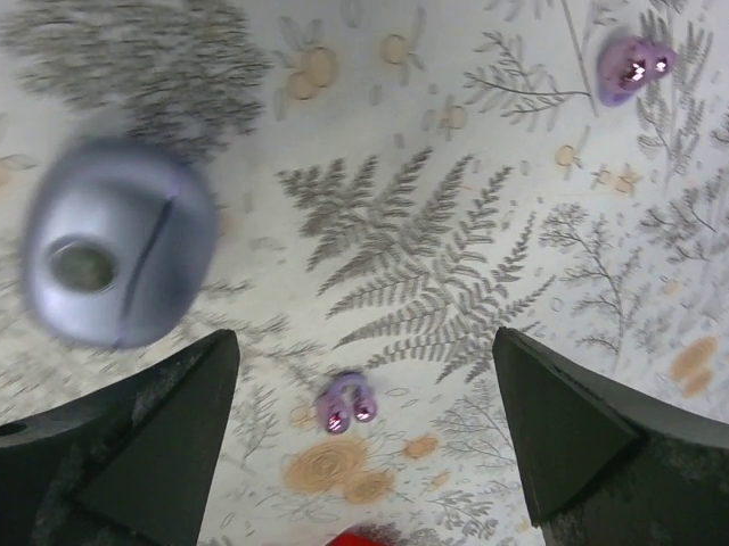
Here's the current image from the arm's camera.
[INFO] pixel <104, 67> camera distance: 13 cm
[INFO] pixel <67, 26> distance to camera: 12 cm
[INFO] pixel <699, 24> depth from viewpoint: 19 cm
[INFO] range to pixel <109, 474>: 8 cm
